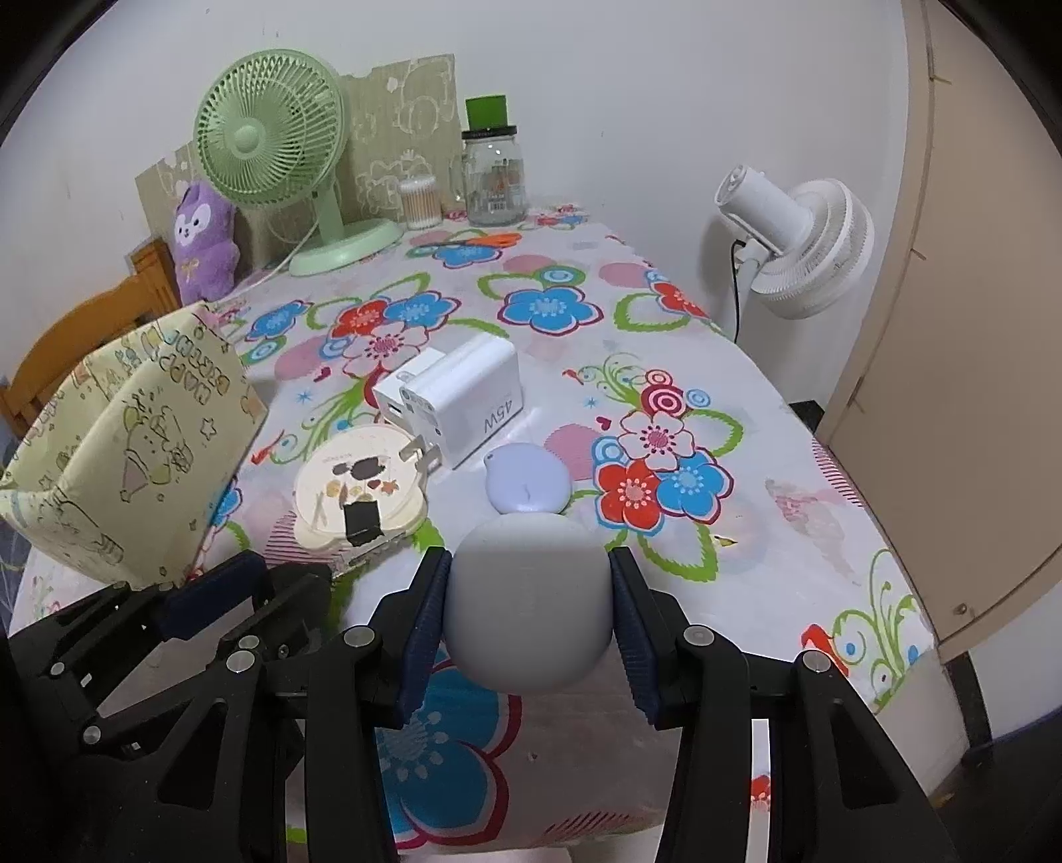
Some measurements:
Question: In OpenGL-style texture coordinates with v = 0 at the bottom of the image, which has the greater v, the white adapter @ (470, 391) or the purple plush toy?
Answer: the purple plush toy

Question: A robot reported the white adapter as the more distant object compared with the purple plush toy. Was that report accurate?
Answer: no

Question: Suppose the white adapter gets towed away from the purple plush toy. Which side of the white adapter is at the front, left or right?
Answer: right

Question: Counting pixel columns from the left edge, does the purple plush toy come after the middle column?
Answer: no

